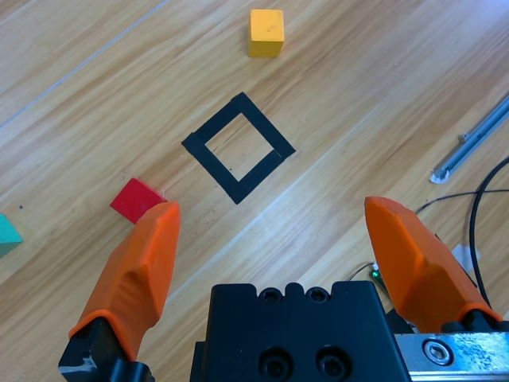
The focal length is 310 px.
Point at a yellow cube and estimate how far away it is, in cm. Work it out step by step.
Pixel: (266, 21)
Opposite edges: (249, 33), (283, 33)
Span in the image = 283 - 249 = 34 px
Real span ≈ 4.1 cm
Depth = focal length · real span / span in the image = 310 · 4.1 / 34 = 37.4 cm
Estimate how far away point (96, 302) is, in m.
0.08
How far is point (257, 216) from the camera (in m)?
0.39
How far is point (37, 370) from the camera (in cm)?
34.7
